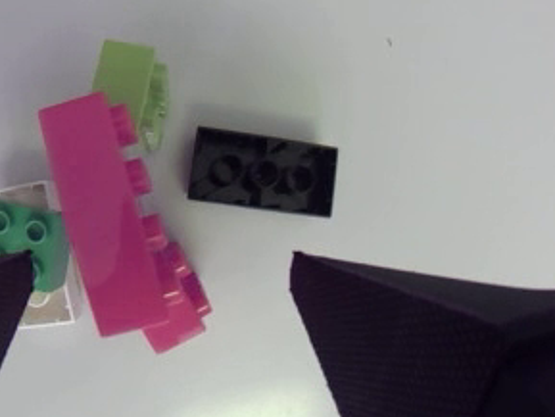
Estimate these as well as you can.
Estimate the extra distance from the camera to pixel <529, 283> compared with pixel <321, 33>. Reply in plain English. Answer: Roughly 3.3 cm farther from the camera.
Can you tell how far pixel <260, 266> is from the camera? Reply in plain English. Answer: Its depth is about 20.9 cm.
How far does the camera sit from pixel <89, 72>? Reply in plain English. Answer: Around 19.0 cm.
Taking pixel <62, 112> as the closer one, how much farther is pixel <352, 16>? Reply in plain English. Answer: 12.0 cm more distance.
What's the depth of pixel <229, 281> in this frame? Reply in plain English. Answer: I'd say 20.5 cm.
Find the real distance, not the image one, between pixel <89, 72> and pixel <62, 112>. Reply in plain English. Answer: Roughly 10.3 cm in a straight line.
